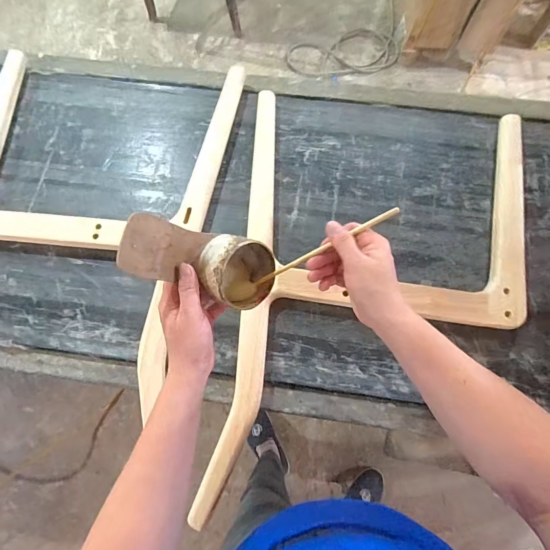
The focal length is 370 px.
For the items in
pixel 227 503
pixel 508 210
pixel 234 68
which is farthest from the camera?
pixel 227 503

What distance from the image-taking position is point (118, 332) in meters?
0.65

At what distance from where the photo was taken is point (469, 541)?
109.1cm

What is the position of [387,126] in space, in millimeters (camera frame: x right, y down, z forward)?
(232, -306, 761)

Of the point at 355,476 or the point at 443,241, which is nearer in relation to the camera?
the point at 443,241

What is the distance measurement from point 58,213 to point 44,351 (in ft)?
0.87

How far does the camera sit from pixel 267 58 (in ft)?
5.56

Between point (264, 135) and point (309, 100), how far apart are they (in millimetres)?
153

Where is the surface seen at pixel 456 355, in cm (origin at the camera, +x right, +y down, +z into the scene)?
(17.2, 7.7, 35.1)

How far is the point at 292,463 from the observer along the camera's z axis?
1214mm

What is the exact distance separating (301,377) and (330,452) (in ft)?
2.47

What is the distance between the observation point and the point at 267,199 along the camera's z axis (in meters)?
0.70

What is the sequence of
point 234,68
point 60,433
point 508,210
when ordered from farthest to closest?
point 60,433 → point 234,68 → point 508,210

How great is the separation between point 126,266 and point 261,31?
1789 mm

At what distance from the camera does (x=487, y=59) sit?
1555 mm

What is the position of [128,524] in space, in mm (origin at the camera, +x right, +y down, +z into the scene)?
(-129, 220, 325)

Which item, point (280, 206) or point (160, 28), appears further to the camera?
point (160, 28)

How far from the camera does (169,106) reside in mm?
787

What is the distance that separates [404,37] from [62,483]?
7.050ft

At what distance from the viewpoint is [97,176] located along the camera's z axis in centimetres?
75.1

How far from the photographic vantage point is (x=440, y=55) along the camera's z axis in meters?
1.55

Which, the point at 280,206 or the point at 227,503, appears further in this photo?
the point at 227,503

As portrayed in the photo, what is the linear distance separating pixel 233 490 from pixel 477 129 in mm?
1198
